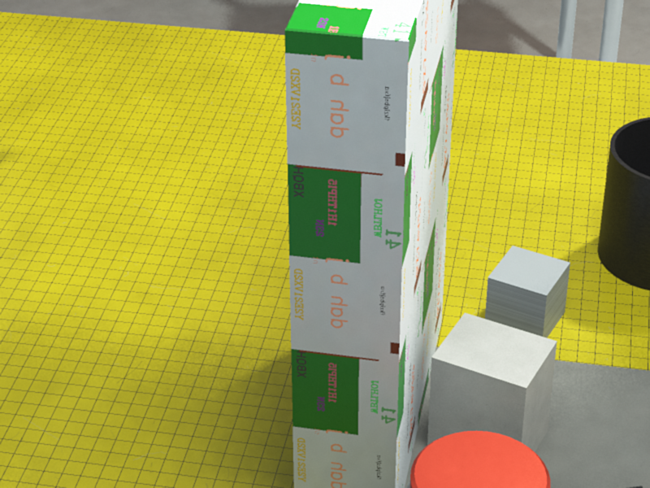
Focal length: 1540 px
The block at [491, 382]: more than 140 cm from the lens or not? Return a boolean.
False

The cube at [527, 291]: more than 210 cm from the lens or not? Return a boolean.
False

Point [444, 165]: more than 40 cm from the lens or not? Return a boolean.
True

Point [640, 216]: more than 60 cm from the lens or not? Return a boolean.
True

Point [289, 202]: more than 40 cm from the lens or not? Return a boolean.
True

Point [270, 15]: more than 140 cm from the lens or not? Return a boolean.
True

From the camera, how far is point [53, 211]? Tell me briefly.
Point [53, 211] has a depth from the camera of 113.3 cm.

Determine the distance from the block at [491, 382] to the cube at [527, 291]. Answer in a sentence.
The distance of the block at [491, 382] from the cube at [527, 291] is about 13.3 cm.

